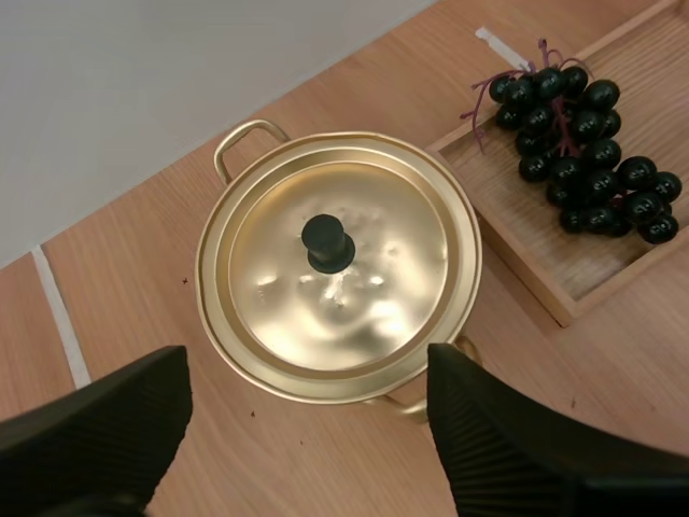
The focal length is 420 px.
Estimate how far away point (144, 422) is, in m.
0.09
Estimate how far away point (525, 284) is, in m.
0.29
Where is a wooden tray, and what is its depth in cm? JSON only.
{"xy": [573, 271], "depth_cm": 28.2}
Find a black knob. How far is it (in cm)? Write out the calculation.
Location: (326, 241)
Edges: (310, 219), (342, 270)
Apparent size = √((342 - 310)² + (270 - 219)²) = 60 px
True size ≈ 3.4 cm
Distance from the camera = focal length · true size / apparent size = 420 · 3.4 / 60 = 23.8 cm
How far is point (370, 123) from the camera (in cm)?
36.5
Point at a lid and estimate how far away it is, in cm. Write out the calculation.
Location: (338, 264)
Edges: (197, 268), (479, 268)
Apparent size = 479 - 197 = 282 px
True size ≈ 16.5 cm
Distance from the camera = focal length · true size / apparent size = 420 · 16.5 / 282 = 24.6 cm
